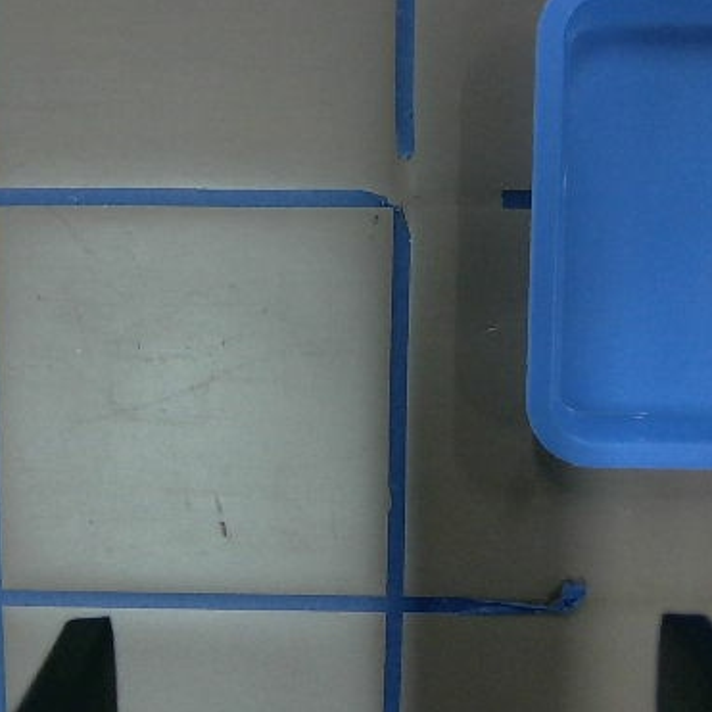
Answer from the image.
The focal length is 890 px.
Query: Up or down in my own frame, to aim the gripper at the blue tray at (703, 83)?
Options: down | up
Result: up
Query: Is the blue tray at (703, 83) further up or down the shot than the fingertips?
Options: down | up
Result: up
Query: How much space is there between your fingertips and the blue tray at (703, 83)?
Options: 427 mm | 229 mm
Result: 427 mm
